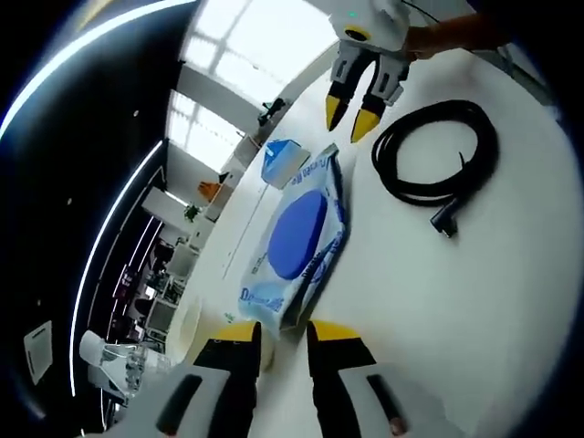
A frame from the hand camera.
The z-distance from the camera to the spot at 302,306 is 16.3 centimeters.
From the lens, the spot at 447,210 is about 9.1 centimeters away.
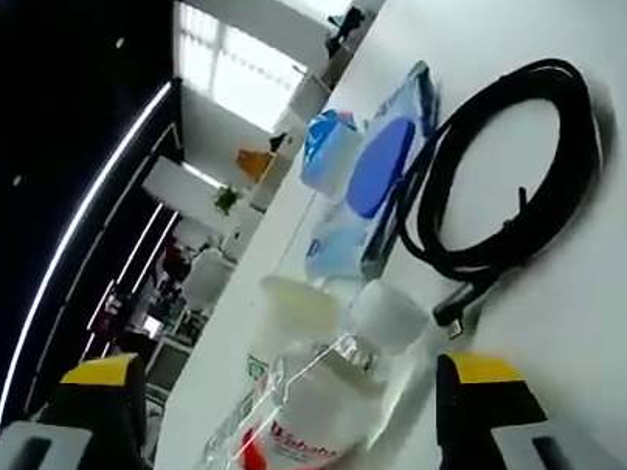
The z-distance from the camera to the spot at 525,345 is 9.9 centimeters.
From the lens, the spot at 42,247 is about 290.0 centimeters away.
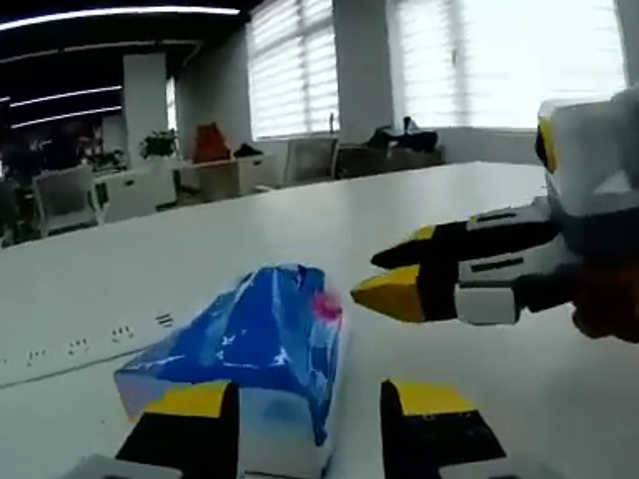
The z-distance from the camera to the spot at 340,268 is 40.3 centimeters.
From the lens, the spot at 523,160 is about 179.1 centimeters away.
